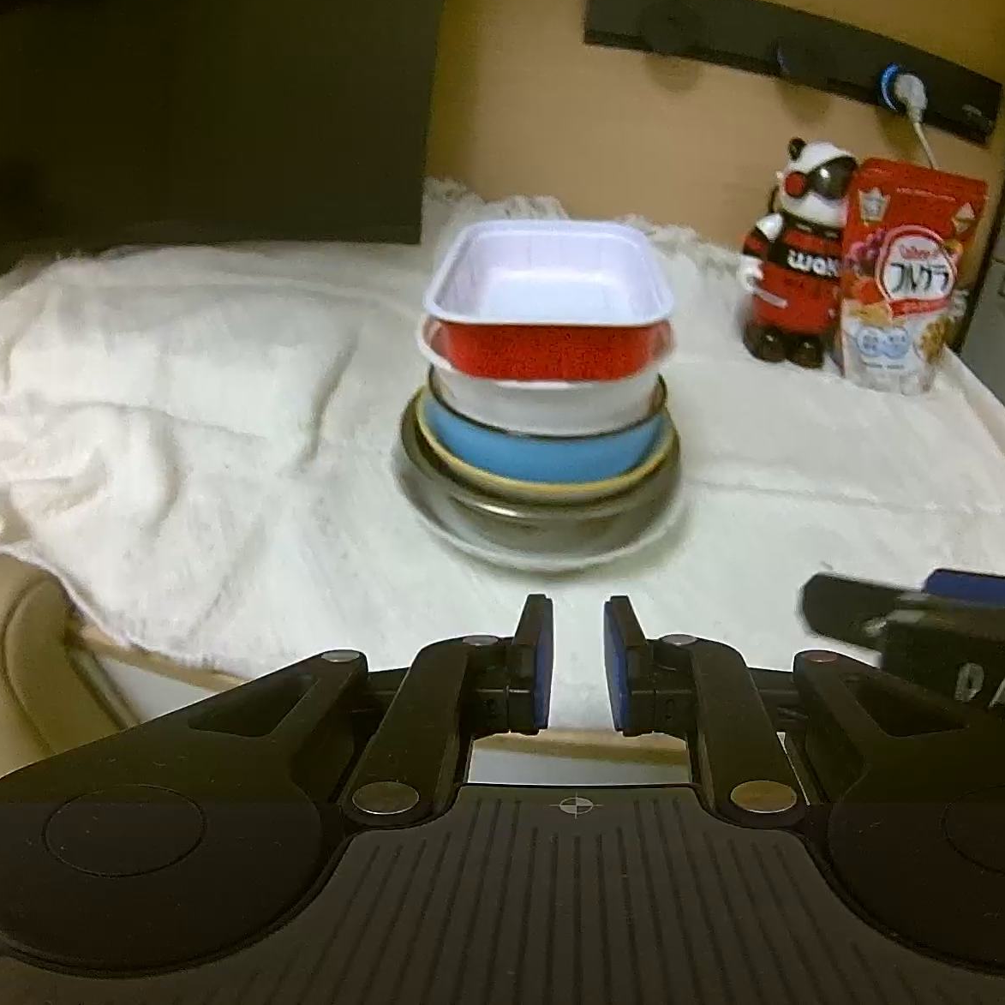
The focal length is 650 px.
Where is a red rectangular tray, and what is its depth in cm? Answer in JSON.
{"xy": [550, 343], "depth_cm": 28.8}
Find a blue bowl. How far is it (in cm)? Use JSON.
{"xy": [537, 457], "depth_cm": 32.9}
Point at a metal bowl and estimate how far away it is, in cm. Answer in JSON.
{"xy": [537, 520], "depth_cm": 33.2}
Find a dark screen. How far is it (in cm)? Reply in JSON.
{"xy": [185, 104], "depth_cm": 51.1}
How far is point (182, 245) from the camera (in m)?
0.590
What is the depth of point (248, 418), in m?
0.444
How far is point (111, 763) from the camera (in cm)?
5.2
